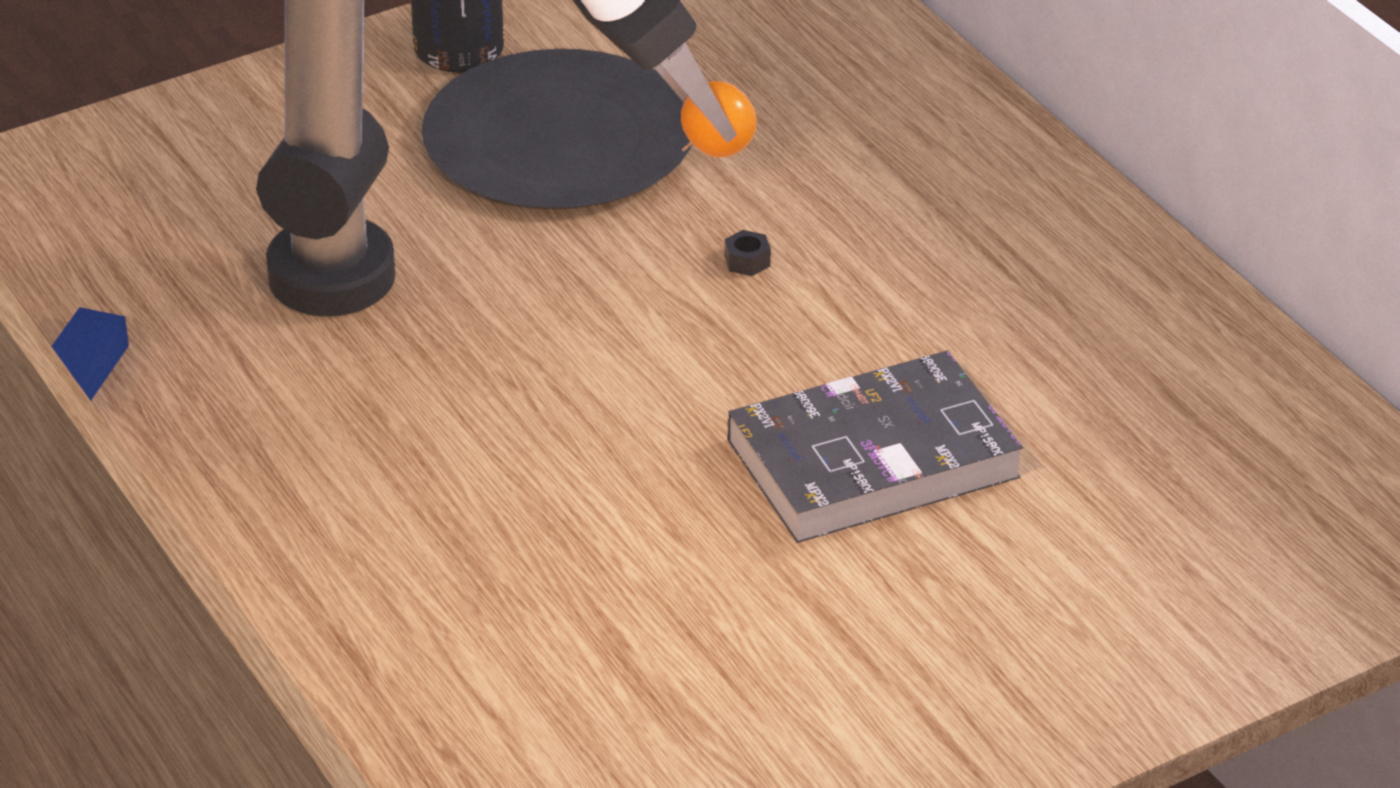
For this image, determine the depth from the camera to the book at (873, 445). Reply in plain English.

It's about 2.93 metres away.

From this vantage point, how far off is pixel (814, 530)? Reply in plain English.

The camera is 2.89 metres from pixel (814, 530).

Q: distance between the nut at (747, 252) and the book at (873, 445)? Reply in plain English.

Close to 0.30 metres.

